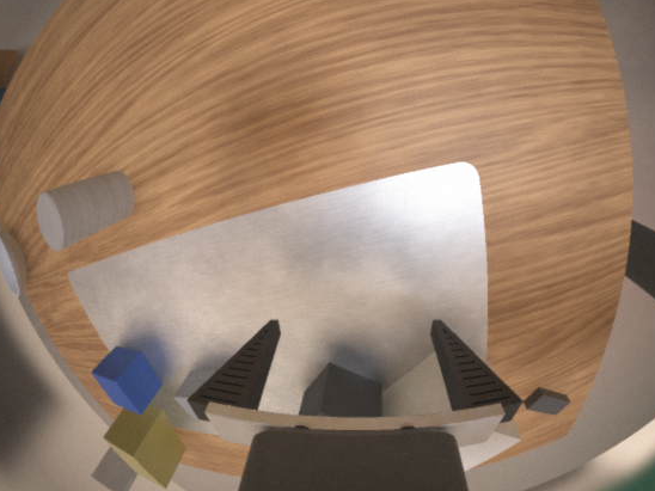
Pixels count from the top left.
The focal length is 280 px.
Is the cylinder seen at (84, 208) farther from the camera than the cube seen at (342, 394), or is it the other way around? the cube
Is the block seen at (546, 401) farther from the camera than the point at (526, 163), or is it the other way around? the block seen at (546, 401)
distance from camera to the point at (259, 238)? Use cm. around 16.5 cm
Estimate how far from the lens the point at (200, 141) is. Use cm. around 14.8 cm
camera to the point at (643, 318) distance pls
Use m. around 1.032 m
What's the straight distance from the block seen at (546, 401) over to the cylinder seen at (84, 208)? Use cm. around 39.2 cm
